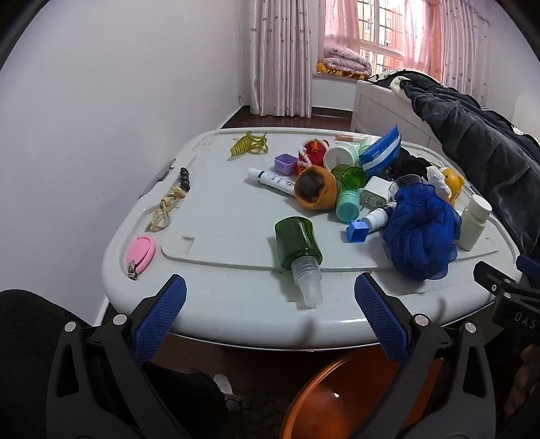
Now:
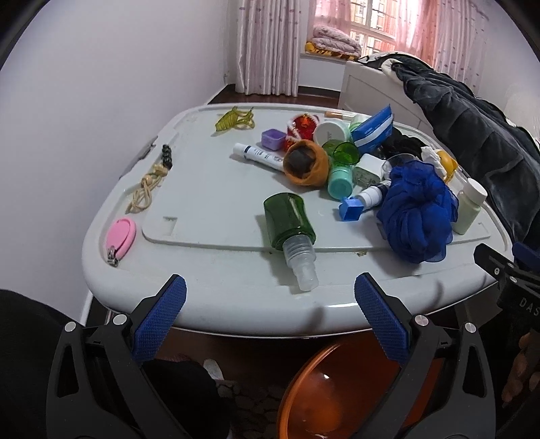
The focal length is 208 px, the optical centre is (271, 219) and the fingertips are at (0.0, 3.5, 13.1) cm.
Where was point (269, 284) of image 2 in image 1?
[278, 301]
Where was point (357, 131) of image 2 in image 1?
[364, 154]
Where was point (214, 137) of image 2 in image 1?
[229, 162]
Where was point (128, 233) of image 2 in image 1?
[148, 250]
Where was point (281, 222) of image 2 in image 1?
[290, 244]
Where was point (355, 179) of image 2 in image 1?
[362, 201]
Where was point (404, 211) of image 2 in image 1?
[407, 231]
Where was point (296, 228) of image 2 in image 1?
[303, 249]
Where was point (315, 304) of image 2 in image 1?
[320, 319]
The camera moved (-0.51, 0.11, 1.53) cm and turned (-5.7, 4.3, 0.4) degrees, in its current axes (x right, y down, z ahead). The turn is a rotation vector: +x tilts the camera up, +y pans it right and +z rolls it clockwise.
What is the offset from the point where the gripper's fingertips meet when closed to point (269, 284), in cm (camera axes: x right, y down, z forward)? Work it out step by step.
Match in image 1: (278, 301)
Lens distortion: small
Corrected for the turn = (278, 301) rotated by (5.7, -4.3, -0.4) degrees = (263, 278)
Parallax in x = 263 − 269 = -6 px, too small to triangulate
Depth ≈ 15.7 cm
Right of the camera ≈ -0.1 cm
Down from the camera ≈ 5.1 cm
From the fingertips = (right, down, depth) − fingertips = (-0.1, 5.1, 15.7) − (0.0, 3.5, 13.1) = (-0.1, 1.6, 2.6) cm
Between the fingers? no
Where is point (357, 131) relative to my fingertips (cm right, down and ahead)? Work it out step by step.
Match in image 1: (364, 154)
Lens distortion: too large to triangulate
Depth ≈ 24.6 cm
Right of the camera ≈ 11.6 cm
Down from the camera ≈ -11.9 cm
From the fingertips = (right, down, depth) − fingertips = (11.6, -11.9, 24.6) − (0.0, 3.5, 13.1) = (11.6, -15.4, 11.5) cm
Between the fingers? no
